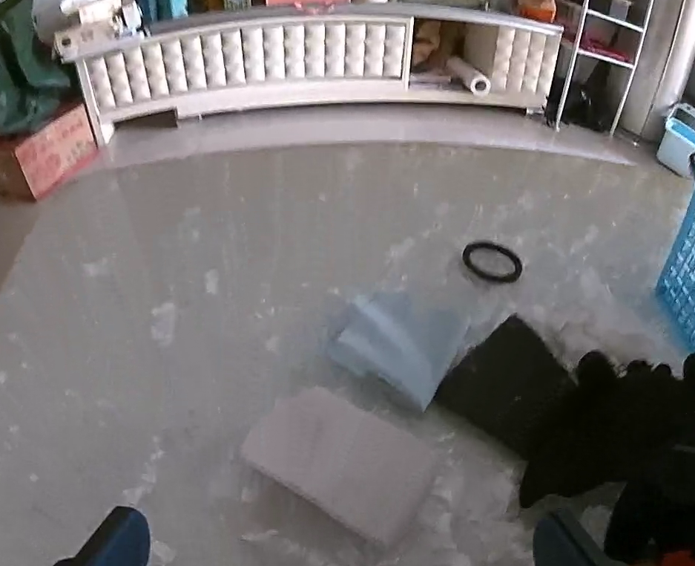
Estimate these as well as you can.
Could you check which is nearer to the camera, the point at (496, 1) or the point at (360, 376)?
Answer: the point at (360, 376)
Give the pixel coordinates of the glossy marbled tabletop. (Use skip if it's out of view.)
Answer: (198, 339)
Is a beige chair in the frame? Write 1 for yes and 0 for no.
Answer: 0
